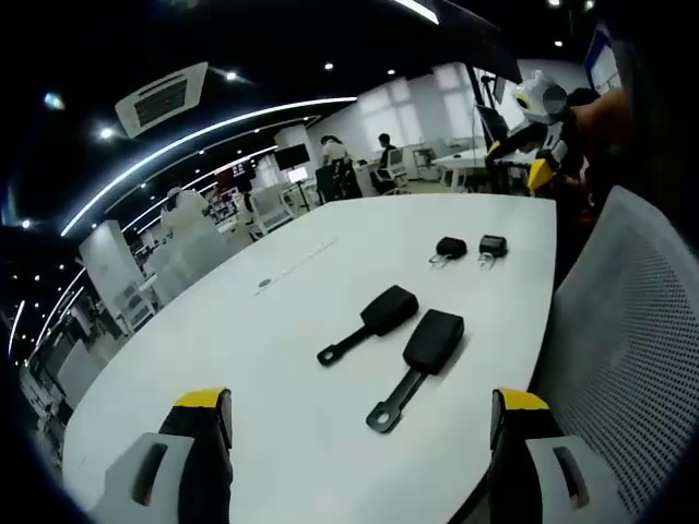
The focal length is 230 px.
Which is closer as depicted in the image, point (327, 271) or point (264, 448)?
point (264, 448)

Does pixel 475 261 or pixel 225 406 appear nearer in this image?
pixel 225 406

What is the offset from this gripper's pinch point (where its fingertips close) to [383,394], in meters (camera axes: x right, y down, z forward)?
(0.021, 0.067, 0.113)

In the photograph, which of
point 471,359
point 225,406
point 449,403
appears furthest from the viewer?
point 471,359

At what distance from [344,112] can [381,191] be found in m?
3.069

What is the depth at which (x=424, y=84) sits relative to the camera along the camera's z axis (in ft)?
10.972

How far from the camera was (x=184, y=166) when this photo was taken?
4.222m

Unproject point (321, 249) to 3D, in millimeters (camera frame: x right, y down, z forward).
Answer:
(-114, -84, 652)

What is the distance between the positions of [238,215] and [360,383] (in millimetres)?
3173

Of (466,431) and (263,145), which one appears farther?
(263,145)

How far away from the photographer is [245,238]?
2.832 metres

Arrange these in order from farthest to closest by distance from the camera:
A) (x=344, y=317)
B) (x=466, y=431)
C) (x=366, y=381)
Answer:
(x=344, y=317) > (x=366, y=381) > (x=466, y=431)

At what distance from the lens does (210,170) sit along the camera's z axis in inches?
201.96

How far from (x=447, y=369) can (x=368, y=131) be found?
230.87 inches

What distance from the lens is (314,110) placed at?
4895 millimetres

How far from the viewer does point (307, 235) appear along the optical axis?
825mm

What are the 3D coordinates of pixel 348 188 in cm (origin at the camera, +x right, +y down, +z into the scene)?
(-17.4, -126.4, 305.9)

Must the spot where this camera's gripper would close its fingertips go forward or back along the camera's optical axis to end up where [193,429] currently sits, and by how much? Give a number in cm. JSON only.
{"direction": "back", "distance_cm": 6.0}

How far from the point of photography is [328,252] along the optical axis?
61.4 centimetres

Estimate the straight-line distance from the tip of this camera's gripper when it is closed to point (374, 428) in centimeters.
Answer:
11.8

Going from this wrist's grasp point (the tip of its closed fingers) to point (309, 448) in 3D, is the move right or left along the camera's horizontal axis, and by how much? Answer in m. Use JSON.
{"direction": "left", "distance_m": 0.058}

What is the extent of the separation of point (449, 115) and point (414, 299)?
187.93 inches

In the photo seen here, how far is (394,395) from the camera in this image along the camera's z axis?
21.9 cm

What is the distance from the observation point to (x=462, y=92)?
2.967 m

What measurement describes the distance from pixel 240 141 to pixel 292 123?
5.012 ft

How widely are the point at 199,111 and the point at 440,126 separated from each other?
15.148ft

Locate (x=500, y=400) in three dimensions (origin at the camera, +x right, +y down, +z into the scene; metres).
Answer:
(0.063, 0.055, 0.081)
